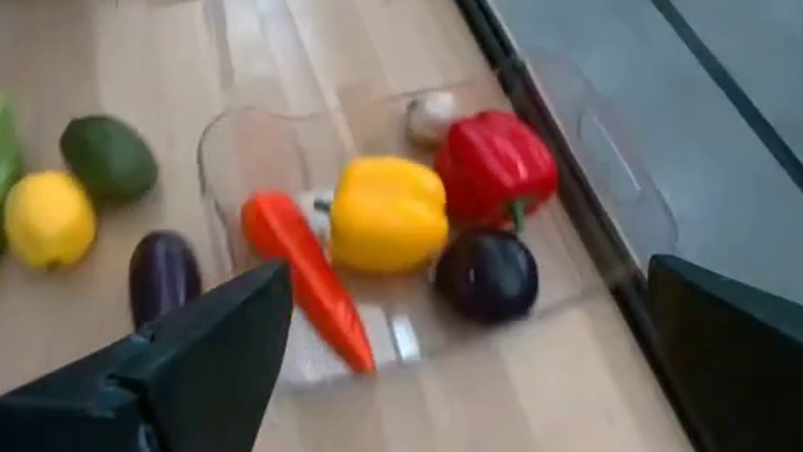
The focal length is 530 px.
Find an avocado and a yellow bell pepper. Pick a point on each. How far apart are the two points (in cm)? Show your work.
Avocado: at (108, 156), depth ≈ 36.0 cm
Yellow bell pepper: at (388, 220), depth ≈ 33.7 cm
Difference in the image plane ≈ 19.6 cm
Depth difference = 36.0 - 33.7 = 2.3 cm
Total distance = sqrt(difference in the image plane^2 + depth difference^2) = sqrt(19.6^2 + 2.3^2) = 19.7 cm
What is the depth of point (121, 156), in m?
0.36
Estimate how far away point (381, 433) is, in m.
0.34
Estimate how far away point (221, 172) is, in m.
0.41
